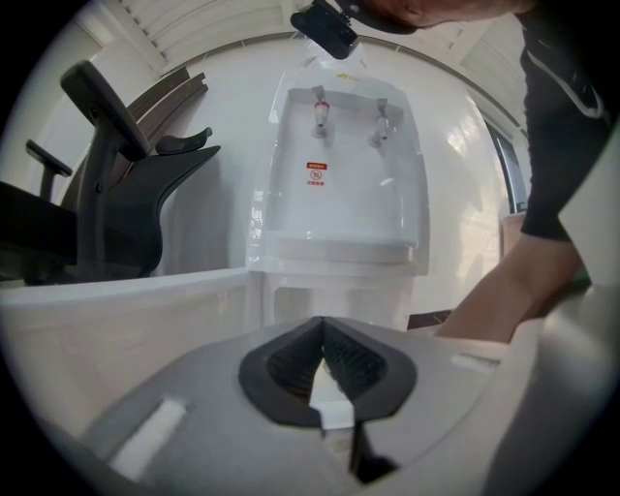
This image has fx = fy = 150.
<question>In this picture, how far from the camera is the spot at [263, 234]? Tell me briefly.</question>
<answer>Around 193 mm.</answer>
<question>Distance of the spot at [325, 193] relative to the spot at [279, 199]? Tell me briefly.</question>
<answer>~75 mm</answer>
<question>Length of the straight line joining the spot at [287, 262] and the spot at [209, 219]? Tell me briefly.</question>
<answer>roughly 726 mm</answer>
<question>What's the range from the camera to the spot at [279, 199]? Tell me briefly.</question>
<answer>I'd say 214 mm.</answer>
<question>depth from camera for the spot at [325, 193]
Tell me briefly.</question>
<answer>Its depth is about 228 mm.</answer>
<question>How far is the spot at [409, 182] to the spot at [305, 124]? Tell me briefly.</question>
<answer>Somewhere around 218 mm.</answer>
